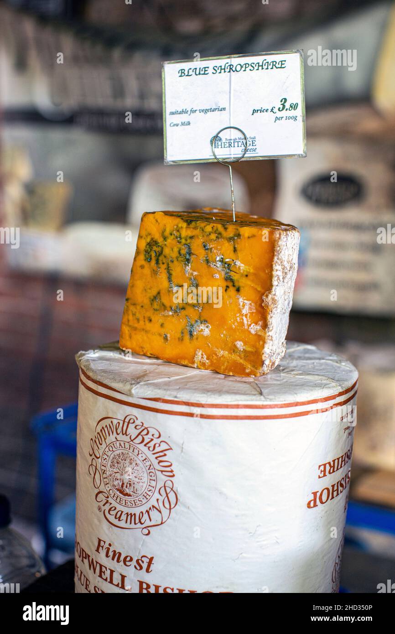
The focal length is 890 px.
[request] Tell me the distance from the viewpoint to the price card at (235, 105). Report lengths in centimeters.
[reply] ~67.4 cm
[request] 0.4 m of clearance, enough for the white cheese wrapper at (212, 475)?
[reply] Yes
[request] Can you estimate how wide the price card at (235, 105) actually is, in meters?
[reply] ~0.106 m
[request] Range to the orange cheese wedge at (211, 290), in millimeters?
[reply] ~651 mm
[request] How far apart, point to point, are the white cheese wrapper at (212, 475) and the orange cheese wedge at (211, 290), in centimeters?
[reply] ~13.4 cm
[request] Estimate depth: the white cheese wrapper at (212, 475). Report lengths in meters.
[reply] ~0.609 m
